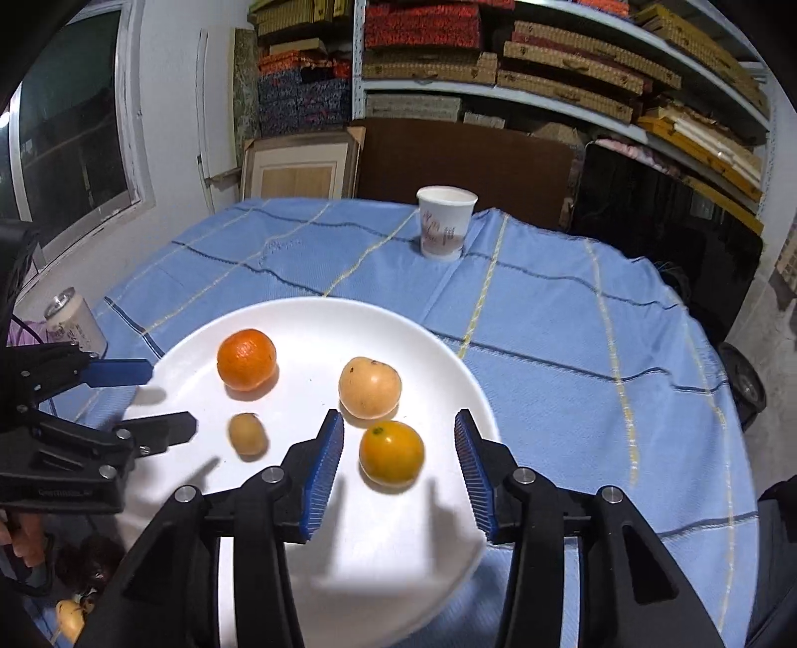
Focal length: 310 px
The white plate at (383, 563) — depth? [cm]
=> 13 centimetres
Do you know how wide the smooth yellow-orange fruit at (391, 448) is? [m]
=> 0.03 metres
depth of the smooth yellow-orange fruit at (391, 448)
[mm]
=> 151 millimetres
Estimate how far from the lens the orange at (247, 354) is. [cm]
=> 19 centimetres
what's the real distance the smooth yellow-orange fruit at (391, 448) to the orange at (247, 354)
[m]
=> 0.12 metres
